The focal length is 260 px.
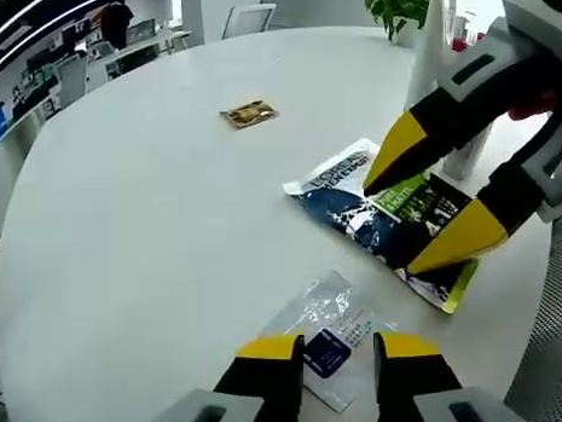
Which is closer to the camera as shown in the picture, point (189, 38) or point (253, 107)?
point (253, 107)

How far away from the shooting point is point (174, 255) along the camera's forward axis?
7.10 inches

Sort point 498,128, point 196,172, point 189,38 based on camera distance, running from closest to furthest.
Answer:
point 196,172 → point 498,128 → point 189,38

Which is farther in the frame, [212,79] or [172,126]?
[212,79]

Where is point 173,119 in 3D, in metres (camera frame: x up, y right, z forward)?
(0.136, -0.166, 0.344)

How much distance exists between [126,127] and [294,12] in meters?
3.320

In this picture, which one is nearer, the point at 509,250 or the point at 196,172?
the point at 509,250

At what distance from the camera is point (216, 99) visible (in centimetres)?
37.4

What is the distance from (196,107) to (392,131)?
334 millimetres

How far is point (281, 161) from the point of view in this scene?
0.246m

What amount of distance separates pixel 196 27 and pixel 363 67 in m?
2.633

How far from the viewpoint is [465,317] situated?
0.406 feet

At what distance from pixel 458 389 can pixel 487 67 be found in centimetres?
13.9

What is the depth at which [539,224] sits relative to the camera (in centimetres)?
16.2

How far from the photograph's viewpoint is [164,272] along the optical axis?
0.560 feet

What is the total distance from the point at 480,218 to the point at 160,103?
1.613 feet

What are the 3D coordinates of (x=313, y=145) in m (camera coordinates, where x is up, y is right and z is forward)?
(0.069, 0.033, 0.262)

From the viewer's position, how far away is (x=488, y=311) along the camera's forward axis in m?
0.122

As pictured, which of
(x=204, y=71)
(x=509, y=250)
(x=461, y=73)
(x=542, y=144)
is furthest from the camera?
(x=204, y=71)

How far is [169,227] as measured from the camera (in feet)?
0.654

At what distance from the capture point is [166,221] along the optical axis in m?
0.204

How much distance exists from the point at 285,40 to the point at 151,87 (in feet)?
1.611

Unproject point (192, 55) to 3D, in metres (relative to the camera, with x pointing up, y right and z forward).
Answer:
(0.510, -0.318, 0.703)
